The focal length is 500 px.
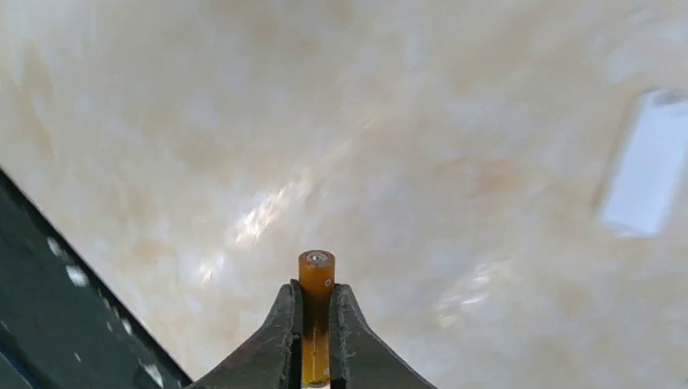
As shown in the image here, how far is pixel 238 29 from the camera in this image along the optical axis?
0.228m

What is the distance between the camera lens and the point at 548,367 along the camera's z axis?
23.2 centimetres

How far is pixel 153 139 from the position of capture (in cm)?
23.6

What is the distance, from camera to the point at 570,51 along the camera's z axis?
21.9cm

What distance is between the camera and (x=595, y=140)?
0.221 meters

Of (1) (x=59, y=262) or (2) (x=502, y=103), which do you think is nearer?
(2) (x=502, y=103)

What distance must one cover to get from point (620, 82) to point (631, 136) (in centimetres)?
2.3

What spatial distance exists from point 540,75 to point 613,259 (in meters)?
0.089

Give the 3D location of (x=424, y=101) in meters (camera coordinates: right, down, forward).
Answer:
(0.035, -0.041, 0.225)

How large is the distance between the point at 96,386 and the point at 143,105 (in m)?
0.144

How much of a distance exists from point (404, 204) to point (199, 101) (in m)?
0.106

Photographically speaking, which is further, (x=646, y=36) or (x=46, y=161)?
(x=46, y=161)

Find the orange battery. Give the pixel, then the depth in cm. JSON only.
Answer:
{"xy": [315, 280], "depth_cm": 13.2}

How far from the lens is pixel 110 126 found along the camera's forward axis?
0.237 meters

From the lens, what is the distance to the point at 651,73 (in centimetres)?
21.7

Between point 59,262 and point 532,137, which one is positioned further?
point 59,262

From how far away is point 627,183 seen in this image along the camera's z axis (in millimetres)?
220

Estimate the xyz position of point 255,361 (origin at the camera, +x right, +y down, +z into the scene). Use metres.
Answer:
(-0.016, 0.029, 0.086)
